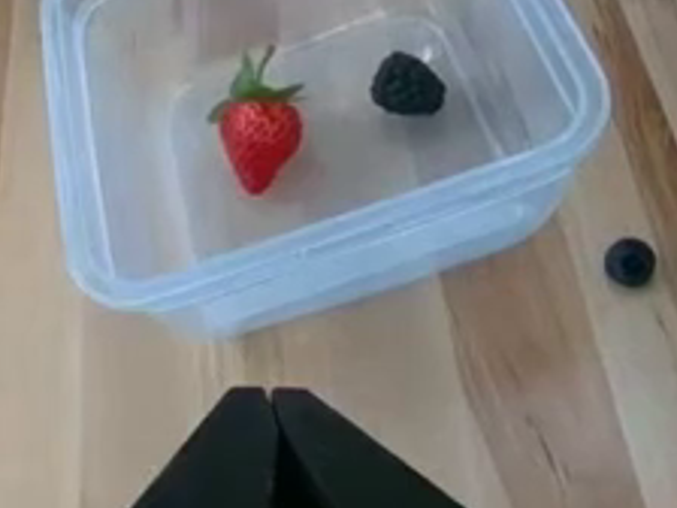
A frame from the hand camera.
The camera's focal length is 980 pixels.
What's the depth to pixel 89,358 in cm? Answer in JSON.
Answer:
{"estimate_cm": 35.2}
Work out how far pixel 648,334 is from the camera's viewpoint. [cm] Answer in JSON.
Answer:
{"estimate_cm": 31.5}
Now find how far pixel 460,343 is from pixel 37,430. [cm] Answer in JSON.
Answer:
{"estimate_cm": 15.1}
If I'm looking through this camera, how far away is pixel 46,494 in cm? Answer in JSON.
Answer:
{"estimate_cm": 32.6}
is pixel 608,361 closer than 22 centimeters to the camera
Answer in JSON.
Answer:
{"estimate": false}
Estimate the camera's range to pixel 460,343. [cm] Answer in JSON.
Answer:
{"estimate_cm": 32.6}
